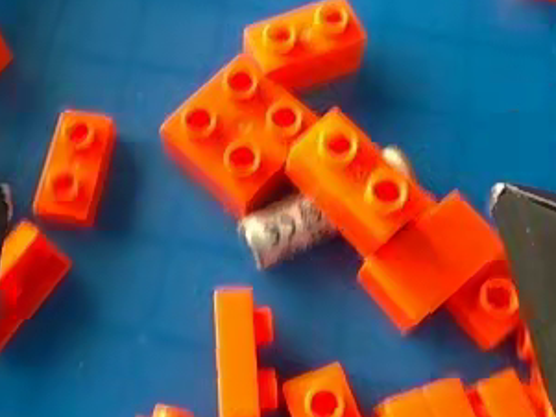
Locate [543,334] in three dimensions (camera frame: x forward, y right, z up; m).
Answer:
(0.092, 0.032, -0.015)

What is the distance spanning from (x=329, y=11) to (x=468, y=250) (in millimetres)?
69

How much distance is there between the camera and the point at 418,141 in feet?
0.65

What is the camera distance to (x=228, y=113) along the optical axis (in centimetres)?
18.0

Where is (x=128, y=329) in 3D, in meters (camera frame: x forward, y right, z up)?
(0.175, -0.036, -0.029)

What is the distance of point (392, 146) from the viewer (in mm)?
198

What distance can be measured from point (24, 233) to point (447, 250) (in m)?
0.10

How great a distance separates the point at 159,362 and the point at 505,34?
132 millimetres

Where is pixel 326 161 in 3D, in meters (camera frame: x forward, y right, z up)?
(0.159, 0.010, 0.010)

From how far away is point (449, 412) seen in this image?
159 mm

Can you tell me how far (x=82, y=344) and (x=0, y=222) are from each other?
8.6 centimetres

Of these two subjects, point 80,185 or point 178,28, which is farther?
point 178,28

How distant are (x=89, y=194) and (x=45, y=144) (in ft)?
0.08

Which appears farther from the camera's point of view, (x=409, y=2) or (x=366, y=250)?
(x=409, y=2)

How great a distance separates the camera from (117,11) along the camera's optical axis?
20.9 centimetres

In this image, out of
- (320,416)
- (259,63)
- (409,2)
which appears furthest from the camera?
(409,2)

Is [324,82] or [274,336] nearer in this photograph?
[274,336]

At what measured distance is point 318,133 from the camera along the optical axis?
163mm

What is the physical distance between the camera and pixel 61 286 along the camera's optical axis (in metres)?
0.18

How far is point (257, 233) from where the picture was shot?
0.17 metres

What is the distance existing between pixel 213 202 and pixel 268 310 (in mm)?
35

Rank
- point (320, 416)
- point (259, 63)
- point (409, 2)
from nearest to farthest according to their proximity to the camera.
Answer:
point (320, 416)
point (259, 63)
point (409, 2)

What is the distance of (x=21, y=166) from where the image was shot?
18.8 cm
